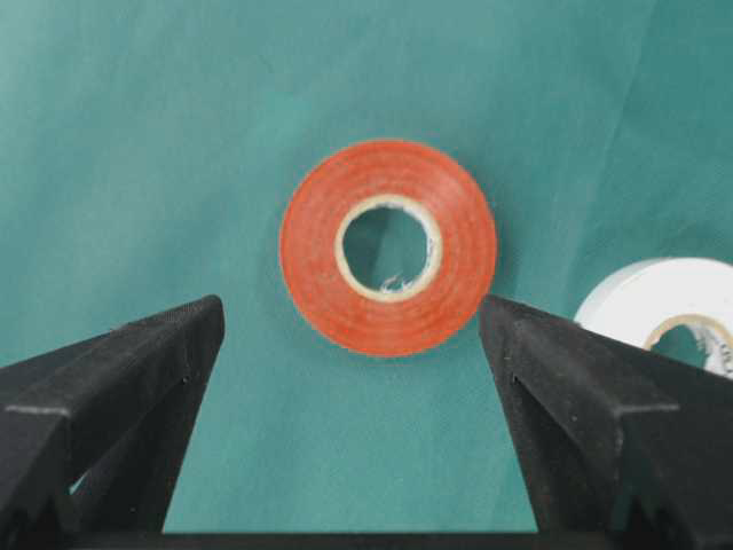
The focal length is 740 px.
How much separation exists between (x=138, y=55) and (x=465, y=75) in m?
0.112

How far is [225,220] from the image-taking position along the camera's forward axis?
257mm

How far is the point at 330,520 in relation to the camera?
268mm

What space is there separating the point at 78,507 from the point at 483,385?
175 millimetres

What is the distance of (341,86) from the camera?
10.09 inches

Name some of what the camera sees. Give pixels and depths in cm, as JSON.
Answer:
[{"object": "orange tape", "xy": [388, 248], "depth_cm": 26.1}]

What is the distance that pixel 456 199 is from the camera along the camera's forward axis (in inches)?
9.63

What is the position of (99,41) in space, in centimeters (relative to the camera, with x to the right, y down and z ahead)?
(-8.9, -8.2, 25.0)

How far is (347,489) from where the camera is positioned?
26.8 cm

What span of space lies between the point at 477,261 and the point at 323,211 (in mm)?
53

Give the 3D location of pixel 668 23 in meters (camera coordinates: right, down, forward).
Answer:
(0.108, -0.092, 0.262)

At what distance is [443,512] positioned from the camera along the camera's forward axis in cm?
27.1

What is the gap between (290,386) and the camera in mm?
263

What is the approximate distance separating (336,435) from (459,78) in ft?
0.437

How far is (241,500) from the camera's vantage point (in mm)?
266
